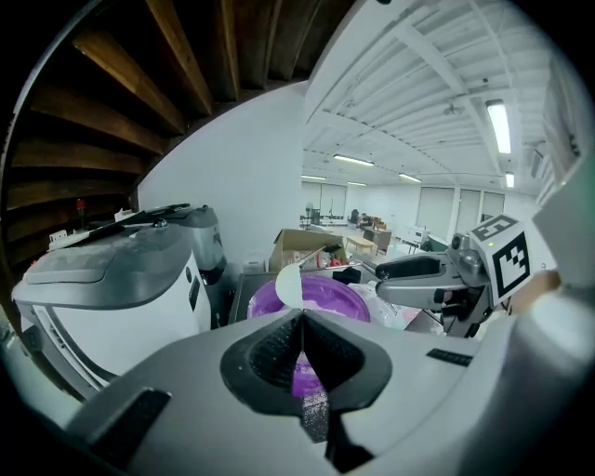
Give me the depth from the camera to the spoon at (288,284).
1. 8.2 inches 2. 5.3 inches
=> 2. 5.3 inches
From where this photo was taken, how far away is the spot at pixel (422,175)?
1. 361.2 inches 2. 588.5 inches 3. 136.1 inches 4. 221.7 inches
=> 3. 136.1 inches
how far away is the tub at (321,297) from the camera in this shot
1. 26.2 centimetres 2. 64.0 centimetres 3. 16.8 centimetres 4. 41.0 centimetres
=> 1. 26.2 centimetres
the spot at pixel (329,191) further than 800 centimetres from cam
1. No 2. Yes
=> 1. No
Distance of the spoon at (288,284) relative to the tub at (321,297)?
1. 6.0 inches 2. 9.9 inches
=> 1. 6.0 inches
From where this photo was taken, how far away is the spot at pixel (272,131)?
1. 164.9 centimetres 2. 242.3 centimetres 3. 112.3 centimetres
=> 3. 112.3 centimetres
